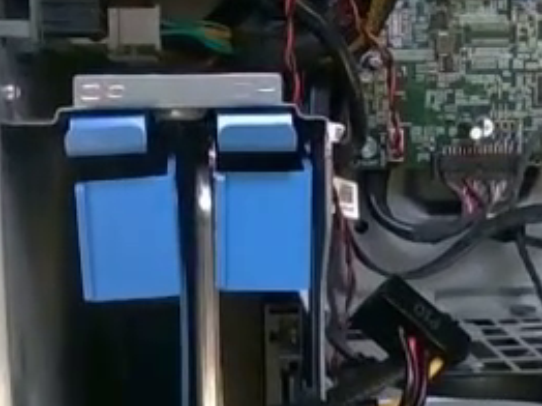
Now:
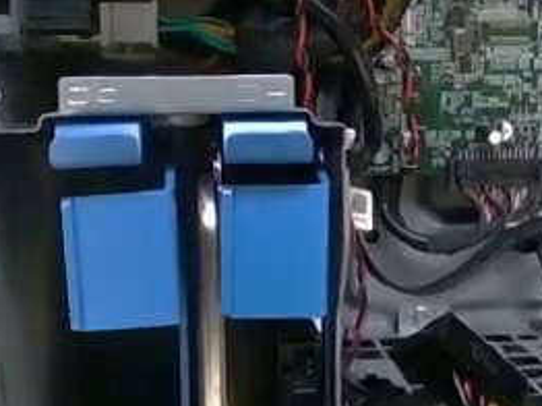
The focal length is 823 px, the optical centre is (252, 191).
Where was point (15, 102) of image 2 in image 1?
[32, 98]
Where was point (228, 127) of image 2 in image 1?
[222, 119]
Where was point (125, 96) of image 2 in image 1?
[131, 92]
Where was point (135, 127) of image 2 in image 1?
[141, 120]
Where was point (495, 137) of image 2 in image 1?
[476, 133]
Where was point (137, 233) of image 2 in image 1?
[142, 214]
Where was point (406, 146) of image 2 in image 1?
[392, 140]
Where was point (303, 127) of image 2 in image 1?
[288, 119]
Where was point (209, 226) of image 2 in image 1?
[205, 209]
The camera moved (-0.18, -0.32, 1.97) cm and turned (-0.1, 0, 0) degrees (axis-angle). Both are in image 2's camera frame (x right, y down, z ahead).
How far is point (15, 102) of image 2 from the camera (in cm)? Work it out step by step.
In image 1: (32, 98)
Lens distortion: small
Without the rotation = (32, 98) rotated by (0.1, 0, 0) degrees = (32, 97)
Disparity in x = 32 - 15 = 17 px
Pixels from centre = 32 - 252 = -220 px
Depth = (focal length · move right - pixels from centre · move ahead) / disparity = (823 · (-0.18) - (-220) · 1.97) / 17 = (-148.14 - (-433.4)) / 17 = 285.26 / 17 = 16.8 cm
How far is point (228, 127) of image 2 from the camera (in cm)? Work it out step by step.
In image 1: (222, 119)
Lens distortion: small
Without the rotation = (222, 119) rotated by (0.1, 0, 0) degrees = (222, 118)
Disparity in y = 118 - 127 = -9 px, too small to triangulate
Depth ≈ 15.3 cm
